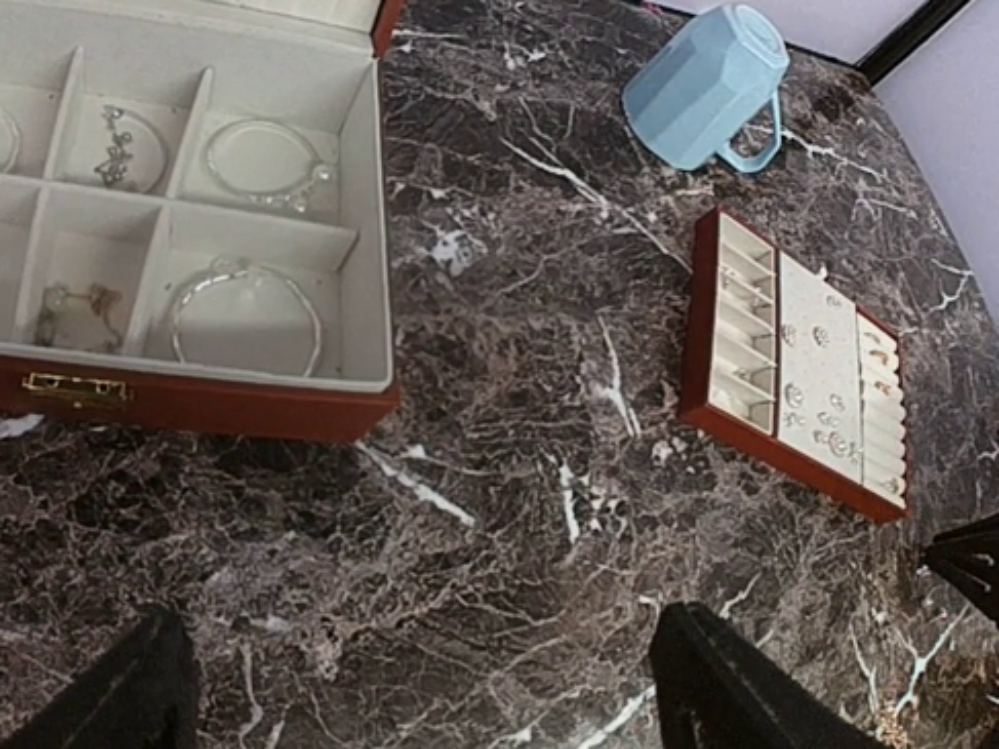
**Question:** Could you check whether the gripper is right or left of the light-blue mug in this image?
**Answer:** left

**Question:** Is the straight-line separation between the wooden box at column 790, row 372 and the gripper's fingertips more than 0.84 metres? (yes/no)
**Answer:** no

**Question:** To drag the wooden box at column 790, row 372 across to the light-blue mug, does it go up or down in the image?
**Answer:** up

